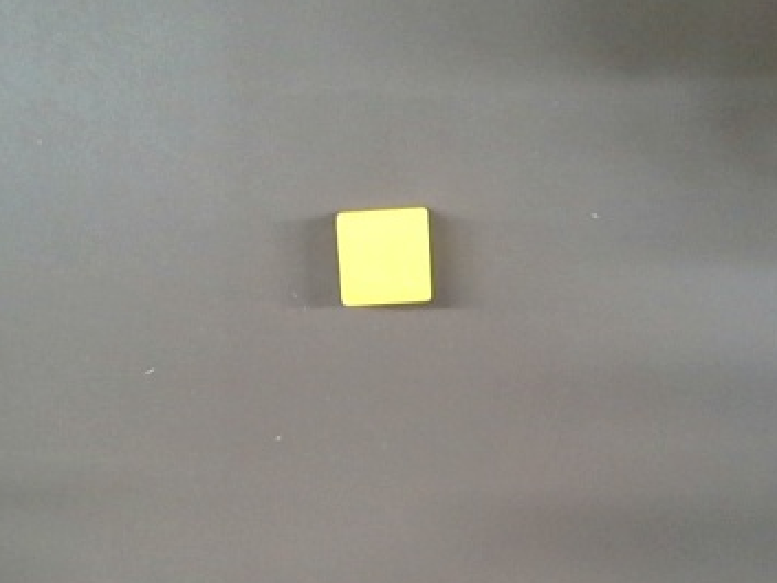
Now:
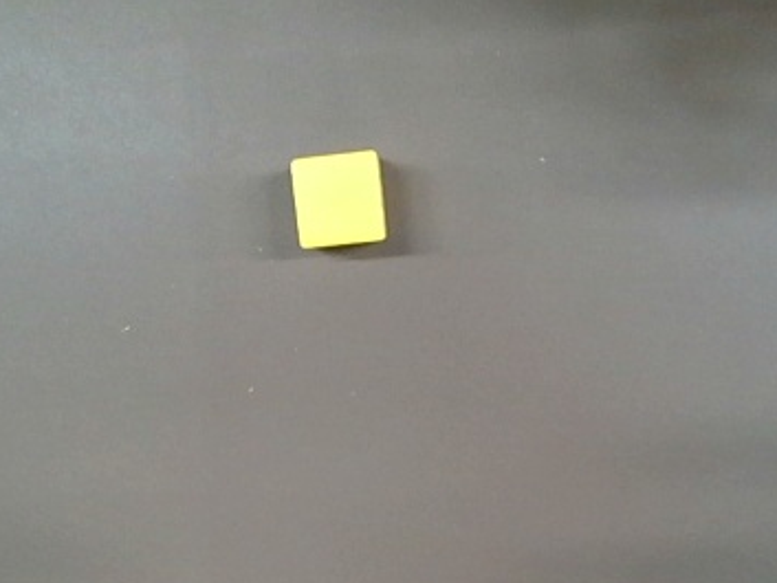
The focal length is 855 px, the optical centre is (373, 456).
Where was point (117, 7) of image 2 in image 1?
[153, 35]
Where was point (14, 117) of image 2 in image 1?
[37, 146]
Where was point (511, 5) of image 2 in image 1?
[573, 54]
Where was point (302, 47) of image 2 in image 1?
[349, 87]
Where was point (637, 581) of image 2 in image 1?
out of view
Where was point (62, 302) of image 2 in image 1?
[84, 341]
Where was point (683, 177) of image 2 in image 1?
[738, 240]
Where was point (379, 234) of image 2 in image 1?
[425, 295]
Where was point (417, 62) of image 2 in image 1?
[470, 109]
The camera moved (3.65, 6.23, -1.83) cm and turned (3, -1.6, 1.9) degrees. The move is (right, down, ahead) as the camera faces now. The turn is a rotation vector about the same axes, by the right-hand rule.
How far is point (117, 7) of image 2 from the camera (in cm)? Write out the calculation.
In image 1: (153, 35)
Lens distortion: small
With the camera's turn undone = (153, 35) rotated by (-3, 1.6, -1.9) degrees = (170, 99)
Parallax in y = 99 - 7 = 92 px
Pixels from centre = 99 - 456 = -357 px
Depth = (focal length × move down - pixels from centre × move ahead) / parallax = (855 × 6.23 - (-357) × (-1.83)) / 92 = (5326.65 - 653.31) / 92 = 4673.34 / 92 = 50.8 cm
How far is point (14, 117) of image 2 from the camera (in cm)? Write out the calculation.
In image 1: (37, 146)
Lens distortion: small
With the camera's turn undone = (37, 146) rotated by (-3, 1.6, -1.9) degrees = (61, 209)
Parallax in y = 209 - 117 = 92 px
Pixels from centre = 209 - 456 = -247 px
Depth = (focal length × move down - pixels from centre × move ahead) / parallax = (855 × 6.23 - (-247) × (-1.83)) / 92 = (5326.65 - 452.01) / 92 = 4874.64 / 92 = 53.0 cm
